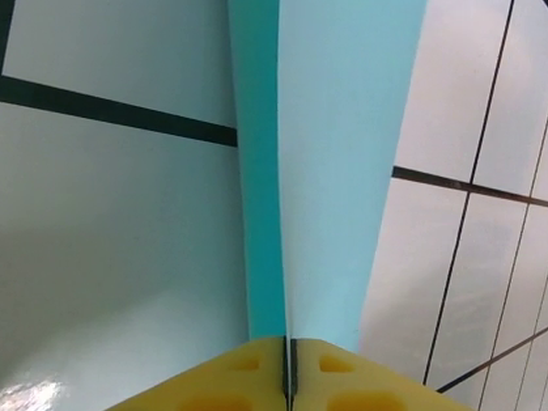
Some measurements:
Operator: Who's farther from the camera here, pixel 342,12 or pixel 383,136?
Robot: pixel 383,136
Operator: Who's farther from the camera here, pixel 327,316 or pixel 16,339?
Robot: pixel 327,316
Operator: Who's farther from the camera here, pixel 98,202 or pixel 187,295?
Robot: pixel 187,295
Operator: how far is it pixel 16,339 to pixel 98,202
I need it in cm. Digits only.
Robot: 2.7
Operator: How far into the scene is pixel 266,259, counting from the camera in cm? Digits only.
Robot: 12.8
